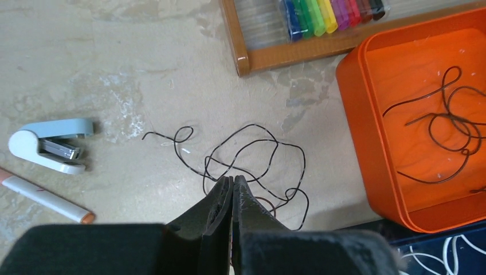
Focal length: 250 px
Q1. I need to know whether the orange tray at (392, 70) is less than 0.12 m from the hand's fingertips. (yes/no)
A1. no

